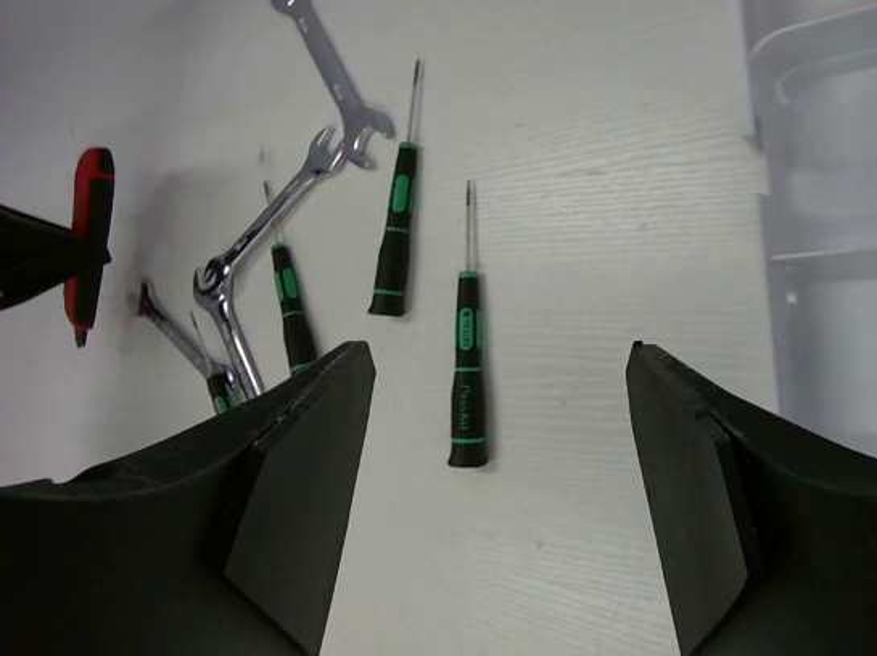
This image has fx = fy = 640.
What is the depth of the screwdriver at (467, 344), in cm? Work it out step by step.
True size ~ 14.5 cm
Endpoints: (467, 182), (467, 467)
Size in pixels = 467 - 182 = 285 px
Distance from the camera = focal length * true size / size in pixels = 640 * 14.5 / 285 = 32.6 cm
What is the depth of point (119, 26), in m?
0.56
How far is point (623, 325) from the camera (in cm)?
28.5
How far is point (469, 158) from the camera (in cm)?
33.8
